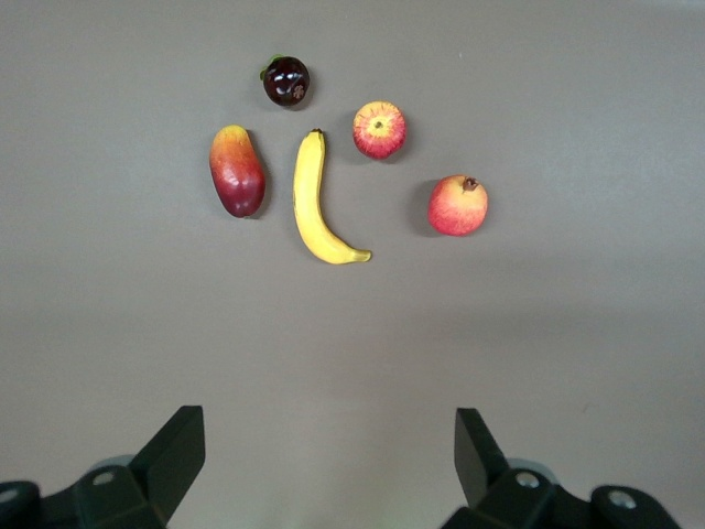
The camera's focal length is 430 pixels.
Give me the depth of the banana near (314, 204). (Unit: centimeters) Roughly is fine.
57
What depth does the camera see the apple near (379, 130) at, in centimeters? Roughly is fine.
53
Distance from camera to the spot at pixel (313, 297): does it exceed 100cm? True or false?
False.
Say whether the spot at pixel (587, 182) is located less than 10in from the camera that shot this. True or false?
False.
